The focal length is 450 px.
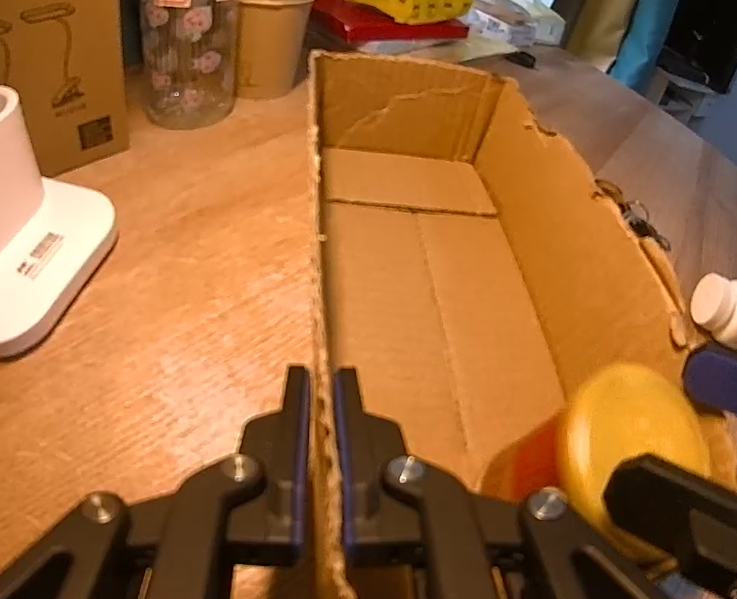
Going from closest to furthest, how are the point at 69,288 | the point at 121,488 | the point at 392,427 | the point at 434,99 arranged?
1. the point at 392,427
2. the point at 121,488
3. the point at 69,288
4. the point at 434,99

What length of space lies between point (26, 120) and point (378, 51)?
0.326 meters

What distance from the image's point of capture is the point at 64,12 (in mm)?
152

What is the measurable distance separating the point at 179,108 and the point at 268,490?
259 mm

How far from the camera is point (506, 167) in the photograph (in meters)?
0.247

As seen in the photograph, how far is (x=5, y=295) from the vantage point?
0.469 feet

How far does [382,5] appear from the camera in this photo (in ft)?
1.258

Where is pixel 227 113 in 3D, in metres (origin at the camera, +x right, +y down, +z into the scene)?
(-0.097, -0.130, 0.282)

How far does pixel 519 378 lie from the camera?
188 millimetres

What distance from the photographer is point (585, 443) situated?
0.319 feet

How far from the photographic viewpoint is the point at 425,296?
208 mm

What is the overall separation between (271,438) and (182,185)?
187 mm

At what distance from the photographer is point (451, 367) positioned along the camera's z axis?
18.6 centimetres

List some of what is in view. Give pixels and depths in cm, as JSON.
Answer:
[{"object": "wooden table", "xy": [190, 251], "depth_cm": 20.0}, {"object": "cardboard box", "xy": [468, 265], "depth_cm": 22.7}]

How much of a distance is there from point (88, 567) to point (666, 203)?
0.451 metres

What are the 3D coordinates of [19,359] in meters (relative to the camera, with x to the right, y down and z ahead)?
(-0.141, 0.028, 0.141)

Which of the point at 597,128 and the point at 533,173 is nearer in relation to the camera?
the point at 533,173

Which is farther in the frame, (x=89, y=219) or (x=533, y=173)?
(x=533, y=173)
